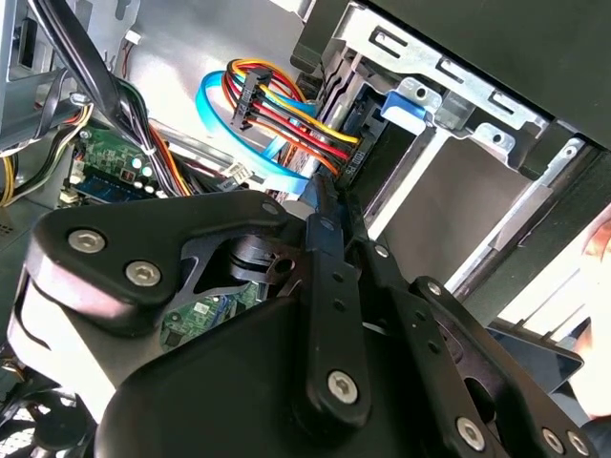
the spot at (337, 308) camera range ... 8 cm
real distance the spot at (399, 52) to the spot at (337, 308) ... 9 cm
the spot at (575, 211) depth value ... 14 cm
the spot at (399, 52) camera distance ... 12 cm
sensor-to-spot at (302, 66) distance ... 12 cm
the spot at (444, 207) z distance from camera ... 24 cm
